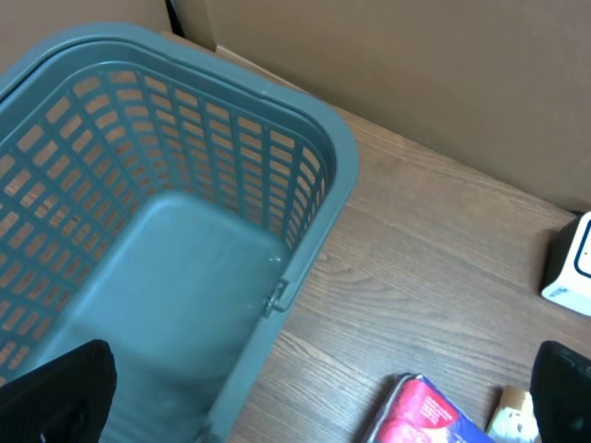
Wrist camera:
- I'm trying to figure out if point (496, 156) or point (414, 353) is closer to the camera. Which?
- Point (414, 353)
- At what distance from the camera does point (517, 288) appear?
- 56.8 centimeters
- Depth of point (56, 297) from the viewer?
- 49.9 centimeters
- Point (575, 167) and point (80, 145): which of them is farther from the lens?
- Point (575, 167)
- Looking at this photo, what's the depth of point (292, 176)?
- 40.4 centimeters
- Length of the straight line joining point (414, 353) and point (575, 167)?
- 35.8 centimeters
